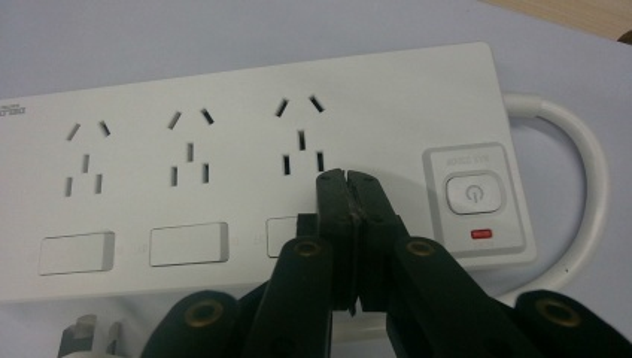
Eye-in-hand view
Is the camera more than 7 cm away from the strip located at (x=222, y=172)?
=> yes
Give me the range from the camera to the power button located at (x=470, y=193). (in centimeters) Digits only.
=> 11.0
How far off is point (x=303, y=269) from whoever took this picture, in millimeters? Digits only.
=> 64
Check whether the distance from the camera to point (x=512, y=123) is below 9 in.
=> yes
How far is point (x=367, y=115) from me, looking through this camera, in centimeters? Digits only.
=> 12.2
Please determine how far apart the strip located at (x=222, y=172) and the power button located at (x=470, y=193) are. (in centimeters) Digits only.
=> 8.9
